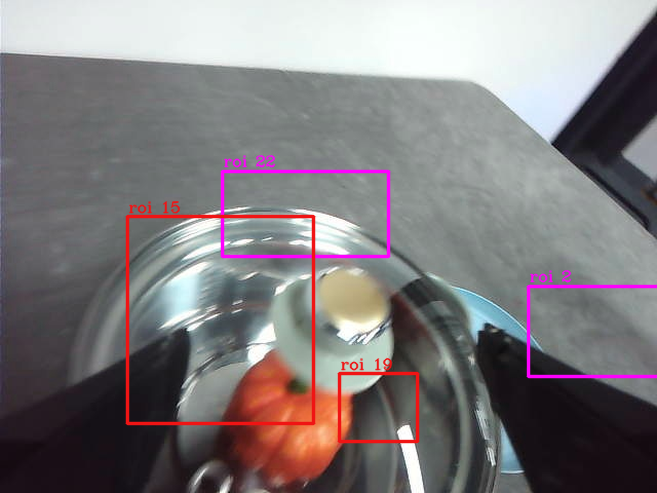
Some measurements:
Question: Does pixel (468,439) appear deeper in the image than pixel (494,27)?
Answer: No

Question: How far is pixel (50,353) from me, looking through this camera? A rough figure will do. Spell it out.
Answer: Thirty-five centimetres

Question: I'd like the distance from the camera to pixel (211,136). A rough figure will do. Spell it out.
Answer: Sixty-one centimetres

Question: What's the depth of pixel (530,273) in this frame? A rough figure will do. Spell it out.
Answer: Sixty-six centimetres

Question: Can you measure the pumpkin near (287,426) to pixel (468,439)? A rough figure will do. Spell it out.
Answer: Eleven centimetres

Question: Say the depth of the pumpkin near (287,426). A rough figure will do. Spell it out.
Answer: Twenty-seven centimetres

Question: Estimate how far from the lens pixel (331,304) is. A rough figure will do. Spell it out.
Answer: Twenty-three centimetres

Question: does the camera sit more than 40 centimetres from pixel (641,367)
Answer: Yes

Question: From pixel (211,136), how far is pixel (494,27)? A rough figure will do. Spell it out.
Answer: Seventy-two centimetres

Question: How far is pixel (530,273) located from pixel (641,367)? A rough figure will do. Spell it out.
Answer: Eighteen centimetres

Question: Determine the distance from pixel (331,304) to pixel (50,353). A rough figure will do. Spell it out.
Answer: Twenty-five centimetres

